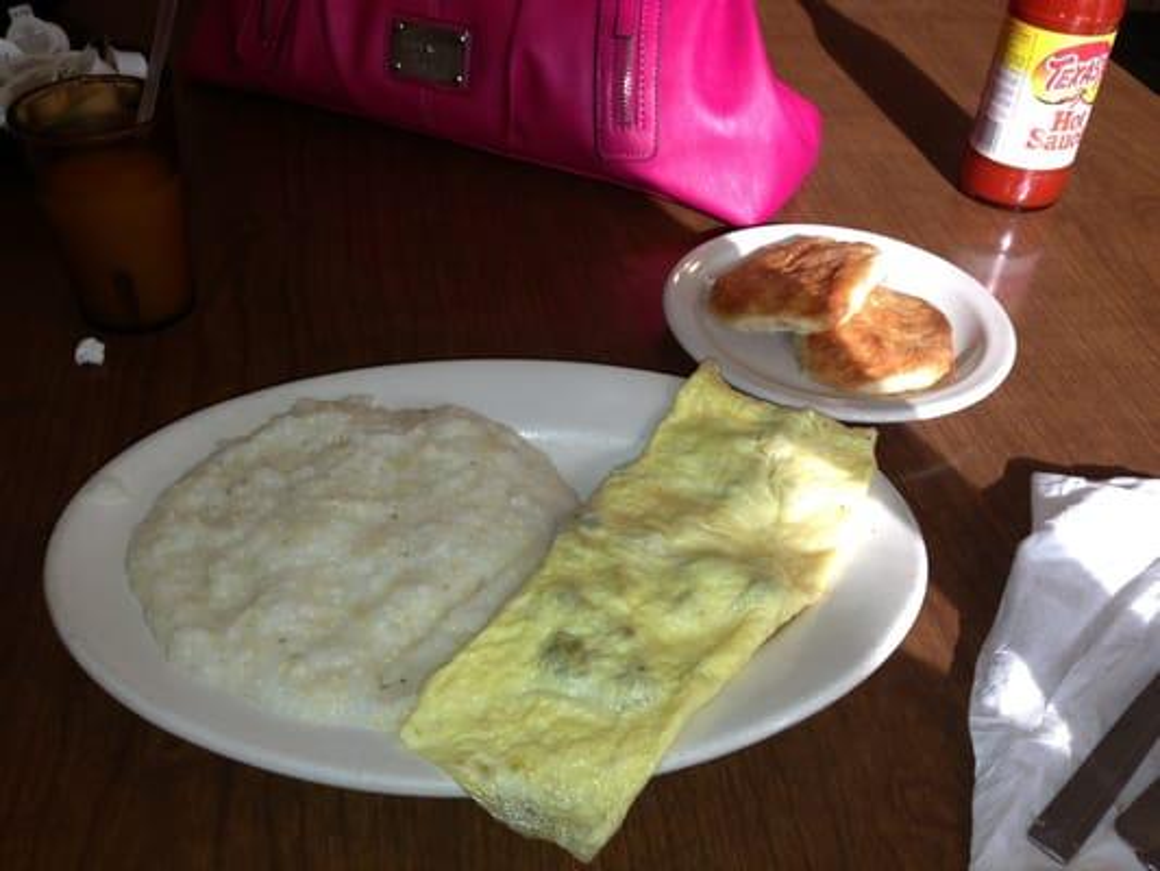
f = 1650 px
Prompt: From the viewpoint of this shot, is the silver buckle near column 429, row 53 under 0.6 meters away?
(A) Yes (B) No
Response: B

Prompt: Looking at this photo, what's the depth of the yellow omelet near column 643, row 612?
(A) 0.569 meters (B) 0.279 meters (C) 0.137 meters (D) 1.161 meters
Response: A

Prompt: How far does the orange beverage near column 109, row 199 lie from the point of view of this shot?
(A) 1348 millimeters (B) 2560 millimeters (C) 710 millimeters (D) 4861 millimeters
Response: C

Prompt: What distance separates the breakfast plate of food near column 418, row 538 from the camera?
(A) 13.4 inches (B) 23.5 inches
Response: B

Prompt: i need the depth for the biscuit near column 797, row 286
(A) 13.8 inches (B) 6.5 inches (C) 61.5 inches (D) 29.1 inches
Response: D

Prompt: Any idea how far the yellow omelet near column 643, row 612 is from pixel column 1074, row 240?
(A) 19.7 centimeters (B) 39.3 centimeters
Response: B

